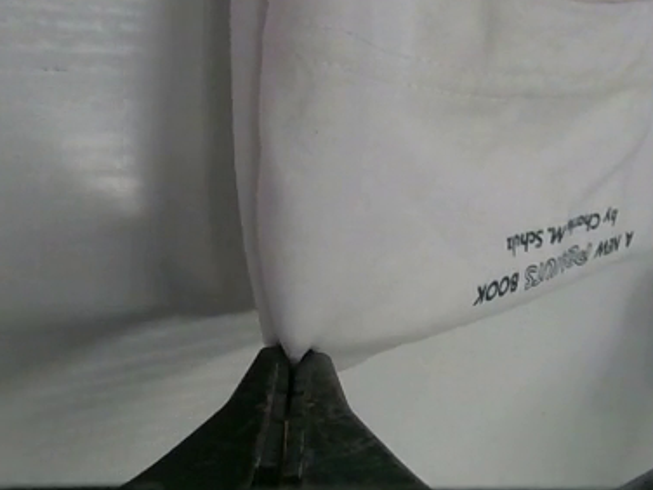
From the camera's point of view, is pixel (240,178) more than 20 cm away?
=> no
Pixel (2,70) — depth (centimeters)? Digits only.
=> 12.3
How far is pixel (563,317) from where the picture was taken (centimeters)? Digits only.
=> 26.5
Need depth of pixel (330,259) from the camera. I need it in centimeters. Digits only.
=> 14.2
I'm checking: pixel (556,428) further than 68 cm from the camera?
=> no
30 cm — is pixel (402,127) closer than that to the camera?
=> yes
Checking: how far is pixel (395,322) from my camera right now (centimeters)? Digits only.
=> 16.0
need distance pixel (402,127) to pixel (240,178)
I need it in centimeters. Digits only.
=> 3.8
